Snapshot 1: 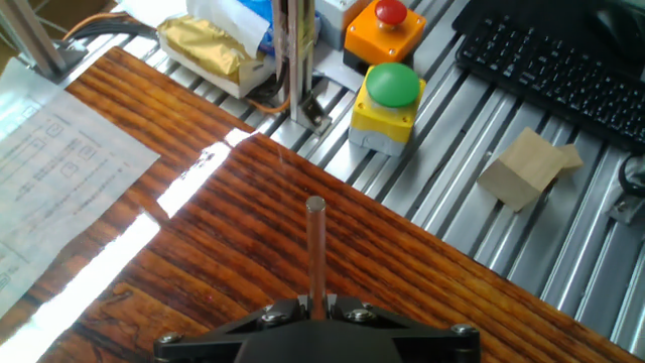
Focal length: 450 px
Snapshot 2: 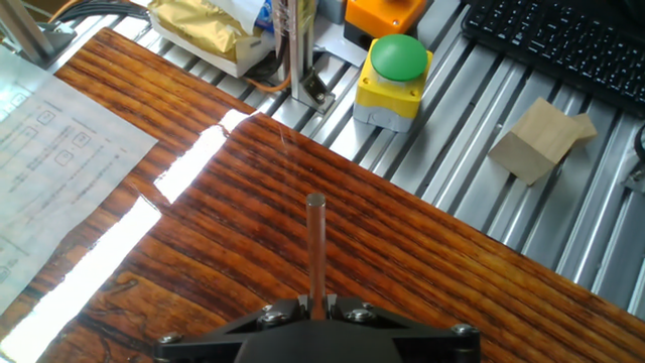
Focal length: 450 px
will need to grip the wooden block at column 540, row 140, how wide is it 0.059m, roughly.
